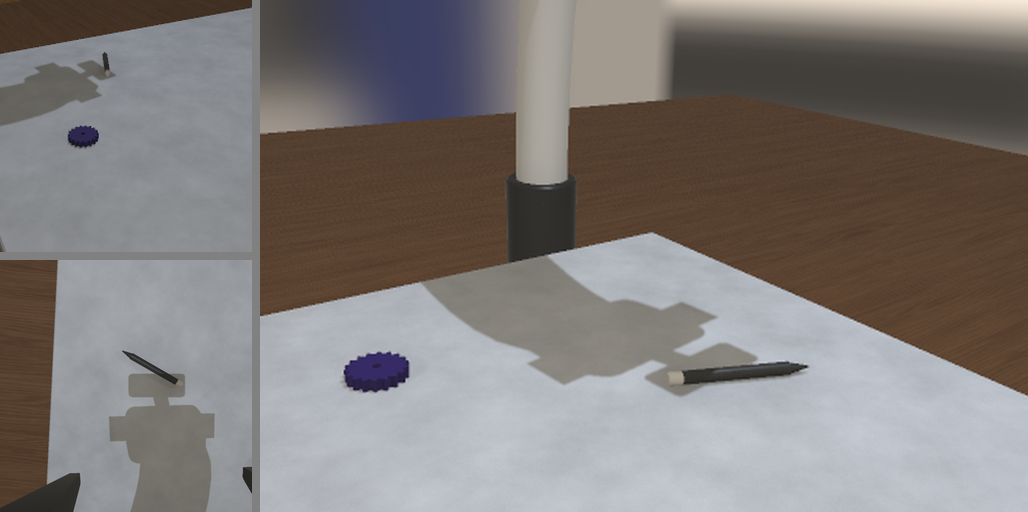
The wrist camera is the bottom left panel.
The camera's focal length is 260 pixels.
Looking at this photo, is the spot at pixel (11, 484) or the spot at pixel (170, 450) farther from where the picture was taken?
spot at pixel (11, 484)
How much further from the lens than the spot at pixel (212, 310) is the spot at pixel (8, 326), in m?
0.721
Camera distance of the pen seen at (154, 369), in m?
0.393
